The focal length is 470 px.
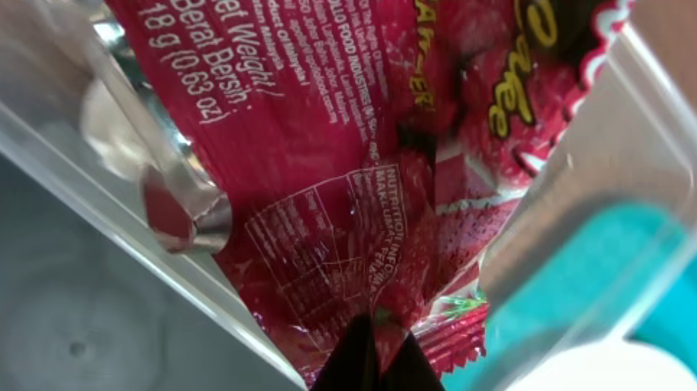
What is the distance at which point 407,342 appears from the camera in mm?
80

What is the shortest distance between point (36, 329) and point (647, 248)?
1.207 ft

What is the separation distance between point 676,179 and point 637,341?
0.114 m

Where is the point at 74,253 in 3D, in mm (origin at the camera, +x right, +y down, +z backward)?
(-143, 30, -255)

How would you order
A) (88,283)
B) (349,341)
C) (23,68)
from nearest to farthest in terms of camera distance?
1. (349,341)
2. (23,68)
3. (88,283)

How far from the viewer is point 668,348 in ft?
1.050

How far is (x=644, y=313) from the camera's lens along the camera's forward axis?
31.2cm

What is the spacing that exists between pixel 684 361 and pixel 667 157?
0.151 m

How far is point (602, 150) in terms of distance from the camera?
0.933 ft

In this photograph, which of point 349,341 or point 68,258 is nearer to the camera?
point 349,341

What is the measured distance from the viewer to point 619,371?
290mm

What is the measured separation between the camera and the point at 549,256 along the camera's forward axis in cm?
29.3

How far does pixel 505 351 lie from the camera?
0.300 metres

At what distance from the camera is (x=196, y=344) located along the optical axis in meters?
0.273

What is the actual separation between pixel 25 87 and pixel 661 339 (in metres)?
0.417

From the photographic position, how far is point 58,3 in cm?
23.2

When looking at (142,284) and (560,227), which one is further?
(560,227)

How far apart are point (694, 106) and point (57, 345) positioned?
1.329ft

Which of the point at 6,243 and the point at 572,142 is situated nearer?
the point at 6,243

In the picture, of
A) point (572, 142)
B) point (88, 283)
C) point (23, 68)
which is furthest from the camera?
point (572, 142)

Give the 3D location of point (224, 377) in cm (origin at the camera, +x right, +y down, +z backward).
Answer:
(-7.1, 10.4, -27.8)

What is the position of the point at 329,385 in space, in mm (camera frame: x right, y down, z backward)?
(-2, 26, -67)

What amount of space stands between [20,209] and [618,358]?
35.1 centimetres
